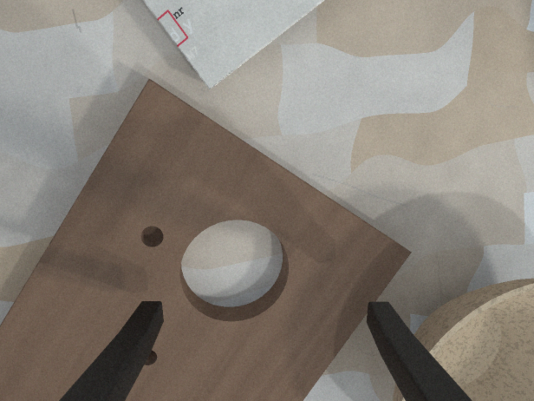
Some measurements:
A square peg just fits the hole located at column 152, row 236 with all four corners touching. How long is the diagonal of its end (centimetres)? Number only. 0.9
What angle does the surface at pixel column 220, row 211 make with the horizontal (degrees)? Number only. 0
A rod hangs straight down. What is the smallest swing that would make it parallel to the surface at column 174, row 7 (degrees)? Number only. 79
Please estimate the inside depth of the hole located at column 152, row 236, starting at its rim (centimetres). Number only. 0.6
